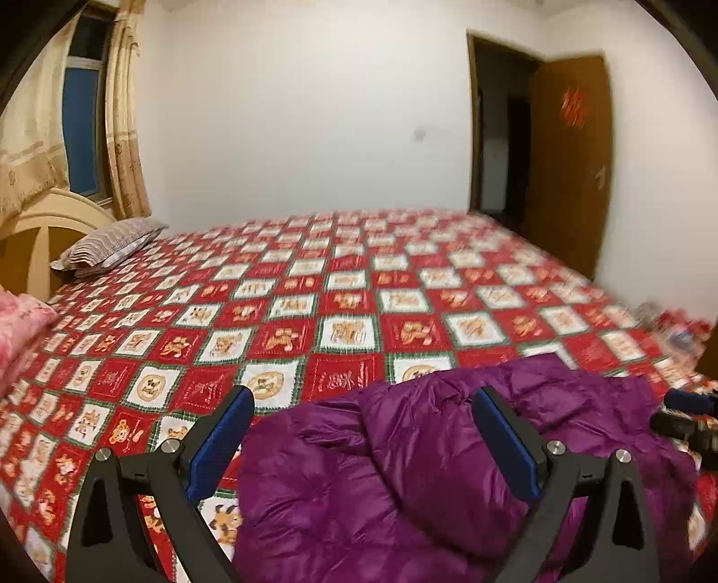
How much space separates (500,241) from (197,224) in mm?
2037

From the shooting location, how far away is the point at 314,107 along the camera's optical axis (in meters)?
1.531

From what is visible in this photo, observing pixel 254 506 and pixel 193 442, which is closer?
pixel 193 442

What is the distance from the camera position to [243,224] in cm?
112.3

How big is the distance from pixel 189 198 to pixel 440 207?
197.3 centimetres

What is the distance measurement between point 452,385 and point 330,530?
7.37 inches

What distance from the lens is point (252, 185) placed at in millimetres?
1743

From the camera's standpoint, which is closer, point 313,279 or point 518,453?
point 518,453

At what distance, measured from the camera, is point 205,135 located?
146.4 cm

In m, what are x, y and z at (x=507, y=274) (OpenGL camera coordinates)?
(0.336, 0.080, -0.572)

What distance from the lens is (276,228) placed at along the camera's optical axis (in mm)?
1004

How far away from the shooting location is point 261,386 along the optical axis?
31.4 centimetres

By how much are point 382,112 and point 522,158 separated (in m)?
2.670

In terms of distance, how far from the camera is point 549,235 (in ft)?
6.823

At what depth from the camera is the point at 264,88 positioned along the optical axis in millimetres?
1380

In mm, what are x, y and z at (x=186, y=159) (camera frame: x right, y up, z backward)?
(-1297, 1103, -1514)

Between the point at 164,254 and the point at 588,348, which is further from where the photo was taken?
the point at 164,254

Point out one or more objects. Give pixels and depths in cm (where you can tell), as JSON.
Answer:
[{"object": "striped pillow", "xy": [112, 242]}, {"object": "bed", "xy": [341, 287], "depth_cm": 53.6}, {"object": "purple padded jacket", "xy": [404, 471], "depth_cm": 19.7}]
